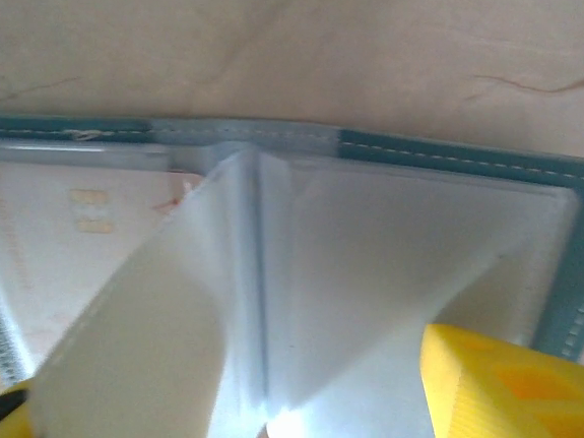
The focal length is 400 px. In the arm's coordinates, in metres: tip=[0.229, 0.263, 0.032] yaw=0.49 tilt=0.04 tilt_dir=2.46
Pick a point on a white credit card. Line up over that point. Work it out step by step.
White credit card: pixel (64, 224)
Going straight down, the gripper lands at: (315, 324)
Gap right in the picture ≈ -0.058 m
Gap up in the picture ≈ 0.027 m
Picture right, in the arm's axes = (cos(yaw), sin(yaw)) = (cos(0.49), sin(0.49)) = (0.882, 0.471)
Picture up, in the arm's axes = (-sin(yaw), cos(yaw)) = (-0.471, 0.882)
Move = gap right × picture right + gap up × picture up = -0.058 × (0.882, 0.471) + 0.027 × (-0.471, 0.882) = (-0.064, -0.004) m
New position = tip + move = (0.229, 0.263) + (-0.064, -0.004) = (0.165, 0.259) m
Length of the move = √((-0.064)² + (-0.004)²) = 0.064 m
Already lined up (within 0.02 m)? 0.064 ≥ 0.02, so no
